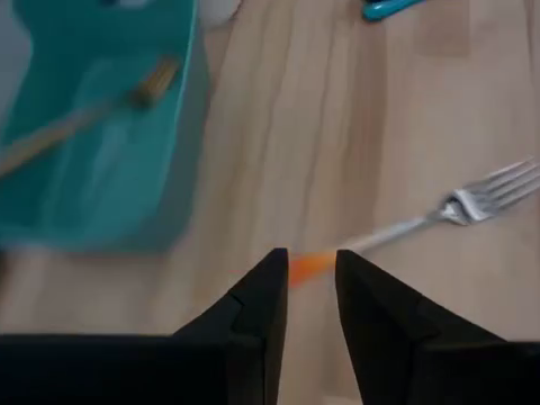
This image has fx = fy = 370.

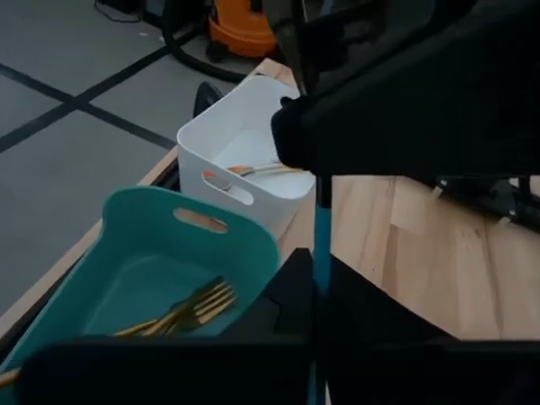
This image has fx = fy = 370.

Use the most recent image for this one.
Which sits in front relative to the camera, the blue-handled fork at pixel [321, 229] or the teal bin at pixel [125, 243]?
the blue-handled fork

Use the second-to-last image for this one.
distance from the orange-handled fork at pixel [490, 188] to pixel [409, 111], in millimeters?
~83 mm

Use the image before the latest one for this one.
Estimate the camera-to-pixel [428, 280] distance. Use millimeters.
~233 mm

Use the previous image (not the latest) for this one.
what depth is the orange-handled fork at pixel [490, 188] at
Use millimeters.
~250 mm

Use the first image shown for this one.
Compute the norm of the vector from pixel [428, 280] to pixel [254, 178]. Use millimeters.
~142 mm

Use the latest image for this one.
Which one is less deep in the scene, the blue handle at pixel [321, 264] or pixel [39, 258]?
the blue handle at pixel [321, 264]

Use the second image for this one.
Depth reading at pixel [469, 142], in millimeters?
~76 mm

